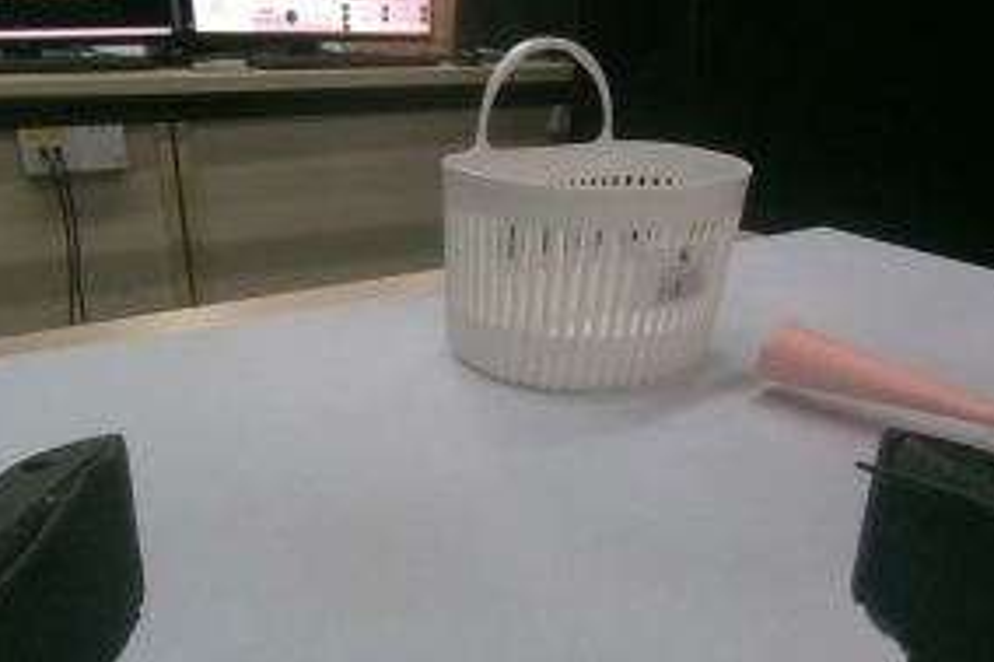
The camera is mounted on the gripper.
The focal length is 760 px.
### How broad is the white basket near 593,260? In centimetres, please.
Roughly 14.2 cm

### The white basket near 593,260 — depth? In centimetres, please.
Roughly 33.6 cm

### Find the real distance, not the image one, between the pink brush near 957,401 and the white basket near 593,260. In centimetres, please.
Roughly 16.1 cm

